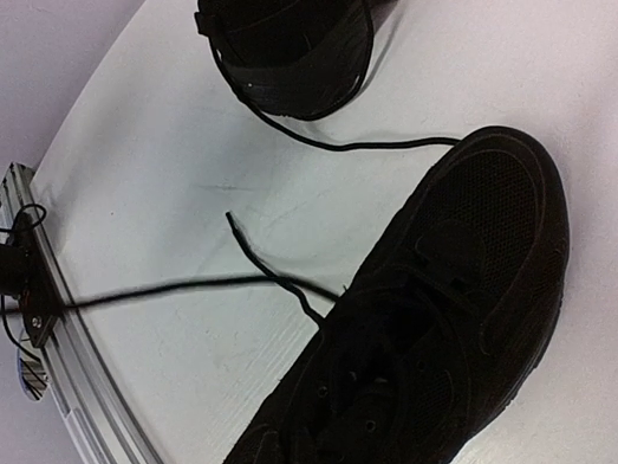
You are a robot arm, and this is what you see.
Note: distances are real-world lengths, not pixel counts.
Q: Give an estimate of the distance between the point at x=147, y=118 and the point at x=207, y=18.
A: 21 centimetres
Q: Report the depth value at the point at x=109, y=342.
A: 35 centimetres
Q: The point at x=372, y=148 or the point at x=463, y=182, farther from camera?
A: the point at x=372, y=148
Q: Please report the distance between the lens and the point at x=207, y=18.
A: 21 centimetres
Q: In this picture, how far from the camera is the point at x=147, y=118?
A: 40 centimetres
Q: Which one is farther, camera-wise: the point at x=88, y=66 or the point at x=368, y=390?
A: the point at x=88, y=66
